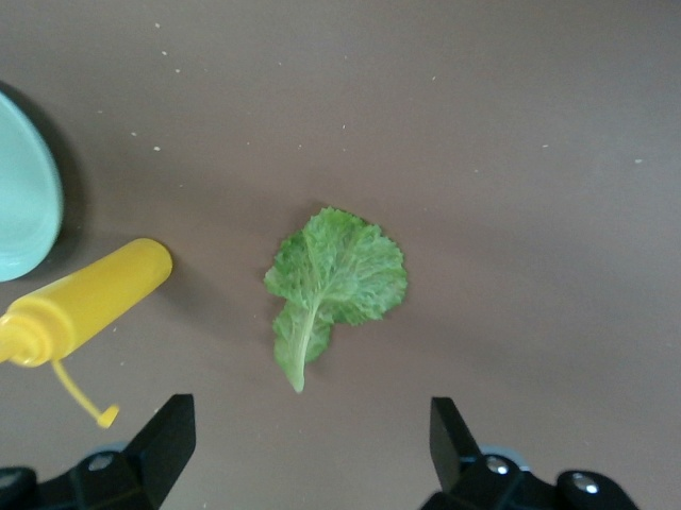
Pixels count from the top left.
Held up as a printed transparency and seen from its printed side, which side of the leaf would the yellow squeeze bottle at (50, 321) be on, right or left? left
Shove the leaf away from the yellow squeeze bottle at (50, 321): does it go left or right in this picture? right
To put the mint-green plate at (32, 199) at the image centre by turning the camera, should the camera turn right or left? left
If you cut the photo in half but wanted to keep the part of the mint-green plate at (32, 199), which half would you throw away, left or right? right
